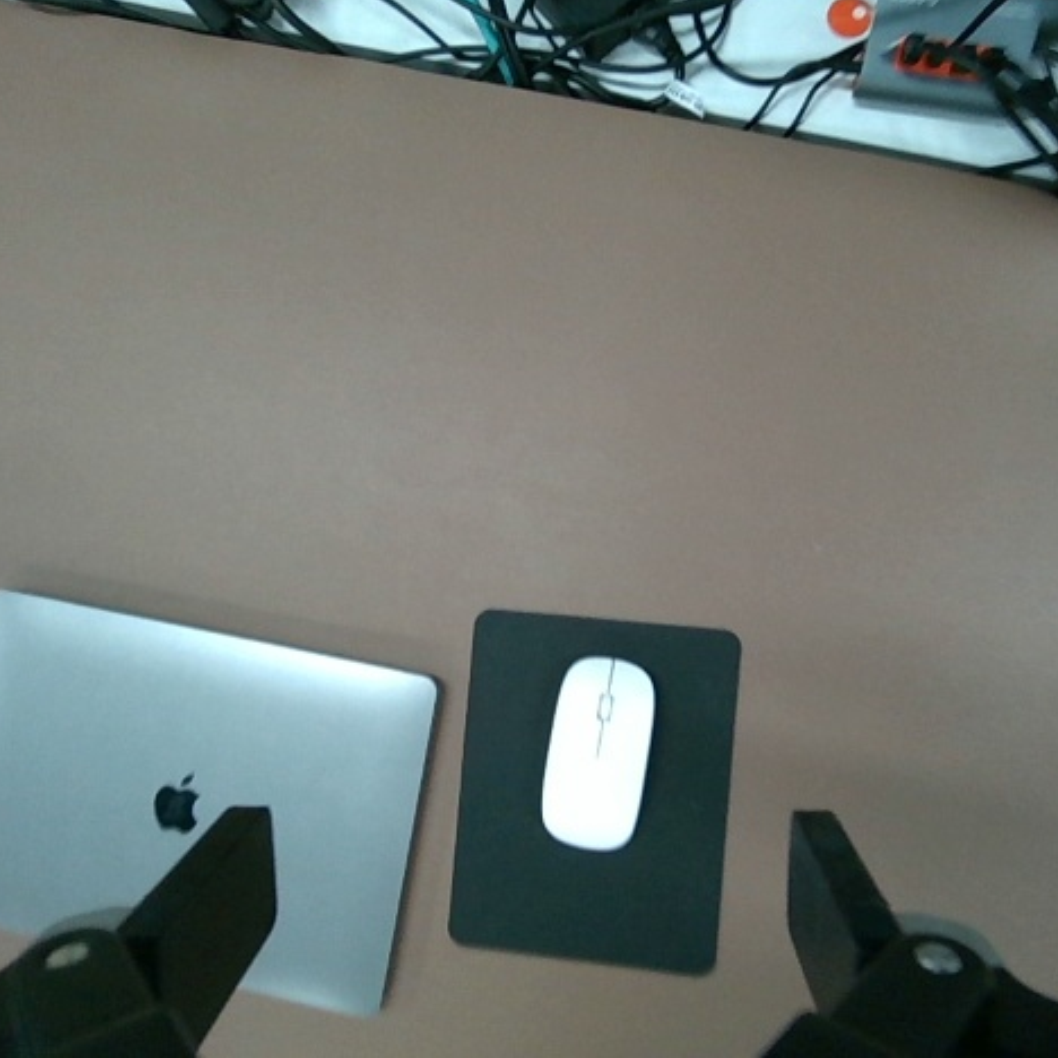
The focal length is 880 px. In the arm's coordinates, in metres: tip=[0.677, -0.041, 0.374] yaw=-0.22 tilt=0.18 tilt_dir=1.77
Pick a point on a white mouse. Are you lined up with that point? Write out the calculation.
White mouse: at (602, 735)
Spot straight below the gripper: (617, 677)
Offset right in the picture ≈ -0.010 m
Offset up in the picture ≈ -0.034 m
Picture right, in the arm's axes = (cos(yaw), sin(yaw)) = (cos(-0.22), sin(-0.22)) = (0.976, -0.218)
Picture up, in the arm's axes = (-sin(yaw), cos(yaw)) = (0.218, 0.976)
Move = offset right × picture right + offset up × picture up = -0.010 × (0.976, -0.218) + (-0.034) × (0.218, 0.976) = (-0.017, -0.031) m
Target = tip + move = (0.677, -0.041) + (-0.017, -0.031) = (0.660, -0.072) m
Distance to move = √((-0.017)² + (-0.031)²) = 0.035 m
Lined up (within 0.02 m)? 0.035 ≥ 0.02, so no
